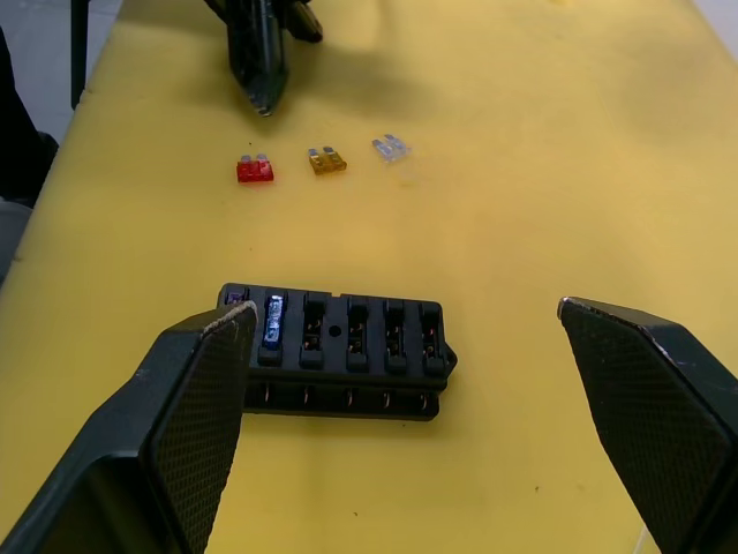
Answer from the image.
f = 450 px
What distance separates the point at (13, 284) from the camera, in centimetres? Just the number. 19.0
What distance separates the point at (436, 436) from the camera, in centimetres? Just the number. 18.6
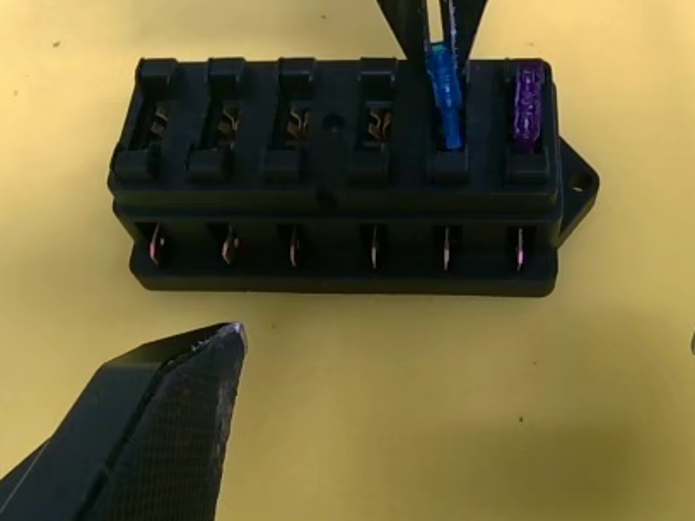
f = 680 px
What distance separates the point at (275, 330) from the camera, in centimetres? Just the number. 14.7
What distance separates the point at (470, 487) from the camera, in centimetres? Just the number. 12.3
